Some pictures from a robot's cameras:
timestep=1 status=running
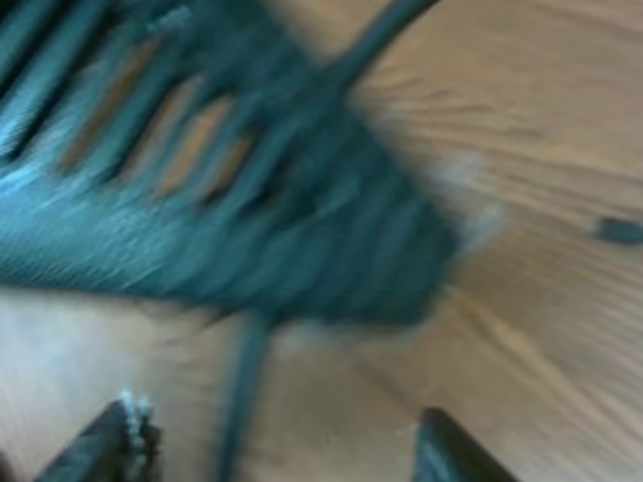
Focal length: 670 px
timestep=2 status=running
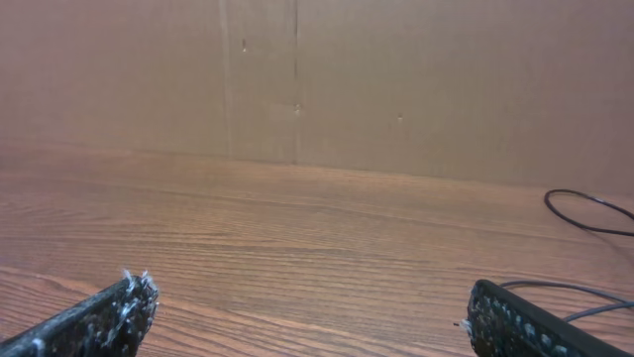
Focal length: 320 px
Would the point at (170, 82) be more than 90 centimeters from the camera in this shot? No
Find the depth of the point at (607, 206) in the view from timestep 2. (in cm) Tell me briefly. Around 51.4 centimeters.
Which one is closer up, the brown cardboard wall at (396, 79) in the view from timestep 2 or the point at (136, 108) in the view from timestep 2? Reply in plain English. The brown cardboard wall at (396, 79) in the view from timestep 2, it seems.
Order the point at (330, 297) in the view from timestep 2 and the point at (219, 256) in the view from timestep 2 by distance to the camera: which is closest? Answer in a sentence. The point at (330, 297) in the view from timestep 2 is closest.
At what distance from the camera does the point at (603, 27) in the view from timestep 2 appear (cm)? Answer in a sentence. That's 47.2 centimeters.
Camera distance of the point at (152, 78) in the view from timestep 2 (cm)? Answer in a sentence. That's 65.3 centimeters.
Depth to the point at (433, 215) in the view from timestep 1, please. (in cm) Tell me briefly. 7.4 centimeters, roughly.
